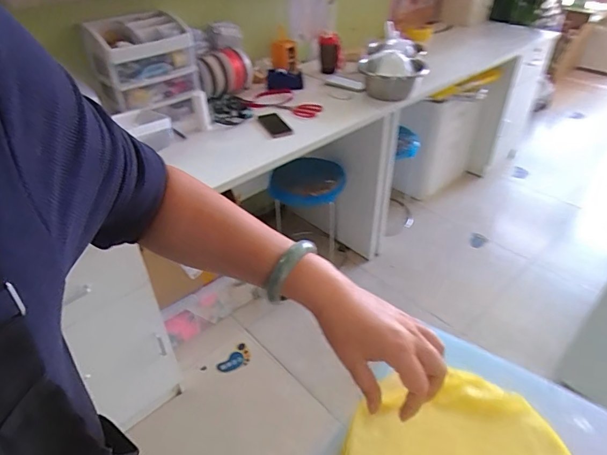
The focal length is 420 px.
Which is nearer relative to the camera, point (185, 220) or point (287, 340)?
point (185, 220)

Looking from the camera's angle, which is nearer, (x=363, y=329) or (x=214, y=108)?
(x=363, y=329)

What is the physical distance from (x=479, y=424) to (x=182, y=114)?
1.318 metres

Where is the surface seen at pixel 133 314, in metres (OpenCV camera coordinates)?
(-0.478, 0.246, 1.192)

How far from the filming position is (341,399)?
57.60 inches

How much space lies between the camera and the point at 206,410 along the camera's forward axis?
1.466 meters

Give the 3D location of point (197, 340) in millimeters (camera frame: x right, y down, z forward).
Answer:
(-424, 451, 1690)

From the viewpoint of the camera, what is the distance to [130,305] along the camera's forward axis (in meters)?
1.170

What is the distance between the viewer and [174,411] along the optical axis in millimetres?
1457

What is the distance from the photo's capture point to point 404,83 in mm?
1537

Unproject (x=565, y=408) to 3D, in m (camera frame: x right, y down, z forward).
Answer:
(0.280, 0.193, 0.452)

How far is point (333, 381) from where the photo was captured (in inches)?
59.94

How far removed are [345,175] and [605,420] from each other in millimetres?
1426

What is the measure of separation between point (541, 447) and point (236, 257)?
1.120ft

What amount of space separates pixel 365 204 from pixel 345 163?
0.224m

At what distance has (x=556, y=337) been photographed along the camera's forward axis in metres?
1.832

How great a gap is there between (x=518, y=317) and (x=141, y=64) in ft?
6.093

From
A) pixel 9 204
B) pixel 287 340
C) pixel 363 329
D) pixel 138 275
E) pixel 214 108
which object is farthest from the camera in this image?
pixel 287 340

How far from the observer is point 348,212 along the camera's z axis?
1980 millimetres

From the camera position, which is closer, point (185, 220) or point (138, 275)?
point (185, 220)

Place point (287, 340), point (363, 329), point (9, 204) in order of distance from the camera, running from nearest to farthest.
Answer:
point (9, 204) → point (363, 329) → point (287, 340)

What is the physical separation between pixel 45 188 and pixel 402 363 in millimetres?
302

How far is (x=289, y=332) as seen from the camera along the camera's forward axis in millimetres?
1728
